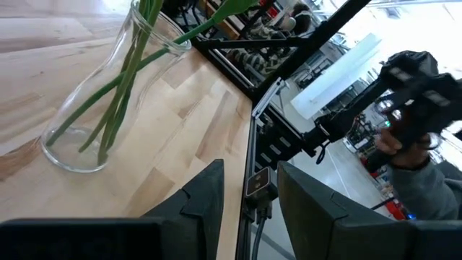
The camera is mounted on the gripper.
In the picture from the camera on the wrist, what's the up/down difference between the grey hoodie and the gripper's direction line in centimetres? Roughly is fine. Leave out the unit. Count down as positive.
17
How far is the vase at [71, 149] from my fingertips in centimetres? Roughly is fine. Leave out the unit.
17
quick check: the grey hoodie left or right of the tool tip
right
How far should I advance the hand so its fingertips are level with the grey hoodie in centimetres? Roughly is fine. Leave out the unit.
25
